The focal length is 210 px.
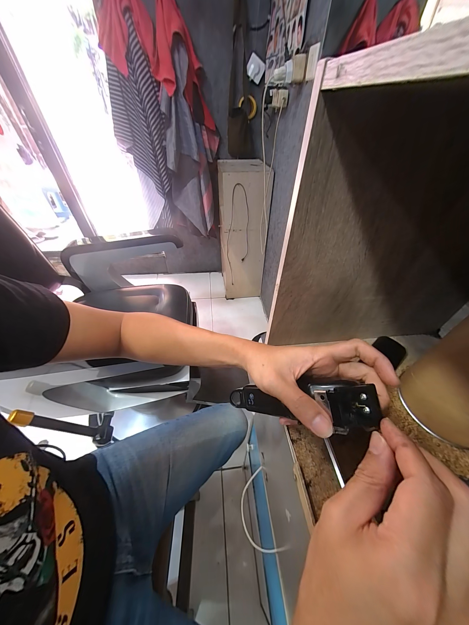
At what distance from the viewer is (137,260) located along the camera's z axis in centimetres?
185.4

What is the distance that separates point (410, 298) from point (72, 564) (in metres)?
0.56

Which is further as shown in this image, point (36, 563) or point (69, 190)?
point (69, 190)

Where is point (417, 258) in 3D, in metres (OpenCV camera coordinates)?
(0.213, -0.063, 0.243)

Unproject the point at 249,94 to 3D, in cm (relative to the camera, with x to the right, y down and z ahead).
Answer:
(8.9, -126.1, 120.9)

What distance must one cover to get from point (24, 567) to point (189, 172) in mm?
1552

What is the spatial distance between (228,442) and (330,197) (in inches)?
24.30

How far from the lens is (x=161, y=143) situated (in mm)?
1219

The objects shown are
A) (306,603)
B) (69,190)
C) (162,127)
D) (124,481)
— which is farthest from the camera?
(69,190)

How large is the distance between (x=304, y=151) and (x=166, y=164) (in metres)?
1.43

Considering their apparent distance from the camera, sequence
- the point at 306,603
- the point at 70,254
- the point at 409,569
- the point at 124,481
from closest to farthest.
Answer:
the point at 409,569
the point at 306,603
the point at 124,481
the point at 70,254

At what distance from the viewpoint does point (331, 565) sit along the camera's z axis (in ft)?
0.42

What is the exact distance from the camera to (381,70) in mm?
90

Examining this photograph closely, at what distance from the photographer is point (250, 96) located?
47.27 inches

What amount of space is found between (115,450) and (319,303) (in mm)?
544

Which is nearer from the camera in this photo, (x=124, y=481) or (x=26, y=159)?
(x=124, y=481)

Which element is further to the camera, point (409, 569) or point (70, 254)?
point (70, 254)

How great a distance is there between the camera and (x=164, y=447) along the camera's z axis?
1.619ft

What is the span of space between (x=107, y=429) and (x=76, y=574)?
0.40 meters

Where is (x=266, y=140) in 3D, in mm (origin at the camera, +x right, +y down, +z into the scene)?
(188, -1027, 1247)

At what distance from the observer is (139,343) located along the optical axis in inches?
13.87

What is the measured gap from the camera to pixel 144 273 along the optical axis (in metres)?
1.95

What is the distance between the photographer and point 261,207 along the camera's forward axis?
1316 millimetres
